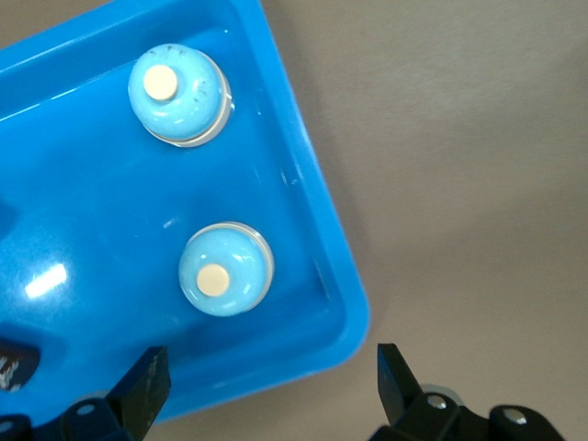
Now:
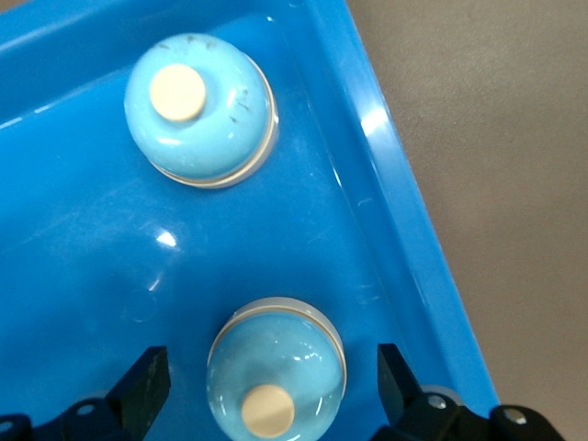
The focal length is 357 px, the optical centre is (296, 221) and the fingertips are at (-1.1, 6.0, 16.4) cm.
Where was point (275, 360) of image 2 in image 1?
[221, 252]
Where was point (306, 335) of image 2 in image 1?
[244, 243]
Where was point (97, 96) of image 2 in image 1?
[109, 83]
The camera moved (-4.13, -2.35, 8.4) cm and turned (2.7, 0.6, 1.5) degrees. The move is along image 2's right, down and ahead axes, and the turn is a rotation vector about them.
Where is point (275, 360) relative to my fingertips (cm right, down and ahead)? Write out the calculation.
Match in image 1: (221, 252)
Lens distortion: small
Without the rotation = (221, 252) rotated by (-2.7, -0.6, -1.5) degrees = (218, 271)
Parallax in y = 271 - 360 = -89 px
Pixels from centre = 271 - 221 = 50 px
Depth = (focal length × move down - pixels from centre × move ahead) / parallax = (357 × (-2.35) - 50 × 8.4) / (-89) = (-838.95 - 420) / (-89) = -1258.95 / (-89) = 14.1 cm
Right of the camera = (x - centre x) × depth / focal length = (275 - 296) × 14.1 / 357 = -0.8 cm
Down from the camera = (y - centre y) × depth / focal length = (360 - 221) × 14.1 / 357 = 5.5 cm
Offset = (right, down, depth) - fingertips = (-0.8, 5.5, 14.1) - (-1.1, 6.0, 16.4) = (0.3, -0.5, -2.3) cm
Would the fingertips close on that exact spot? yes
